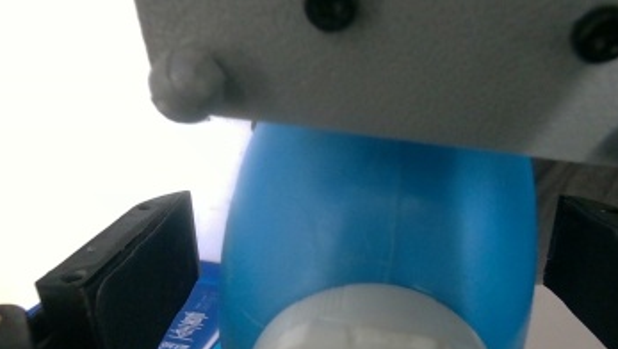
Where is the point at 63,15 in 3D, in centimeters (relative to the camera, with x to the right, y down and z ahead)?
(-22.3, -14.5, 36.6)

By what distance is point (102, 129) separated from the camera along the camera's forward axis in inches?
15.32

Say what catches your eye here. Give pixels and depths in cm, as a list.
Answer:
- bottle (382, 235): 6.5 cm

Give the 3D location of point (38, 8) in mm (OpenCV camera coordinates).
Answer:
(-246, -152, 368)

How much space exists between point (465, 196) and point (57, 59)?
1.386 ft

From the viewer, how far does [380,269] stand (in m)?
0.06

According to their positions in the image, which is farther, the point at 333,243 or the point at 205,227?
the point at 205,227

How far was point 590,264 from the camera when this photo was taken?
76mm

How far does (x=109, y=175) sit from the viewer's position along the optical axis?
0.40 meters

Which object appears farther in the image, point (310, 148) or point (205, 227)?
point (205, 227)

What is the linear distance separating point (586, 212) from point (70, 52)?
1.398 feet

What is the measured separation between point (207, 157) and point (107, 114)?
0.10 m

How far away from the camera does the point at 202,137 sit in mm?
377

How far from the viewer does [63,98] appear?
38.7 centimetres

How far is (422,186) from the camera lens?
2.59 inches

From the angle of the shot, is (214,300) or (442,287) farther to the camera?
(214,300)

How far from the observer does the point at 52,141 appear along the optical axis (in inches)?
15.76

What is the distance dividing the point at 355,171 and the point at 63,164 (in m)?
0.42
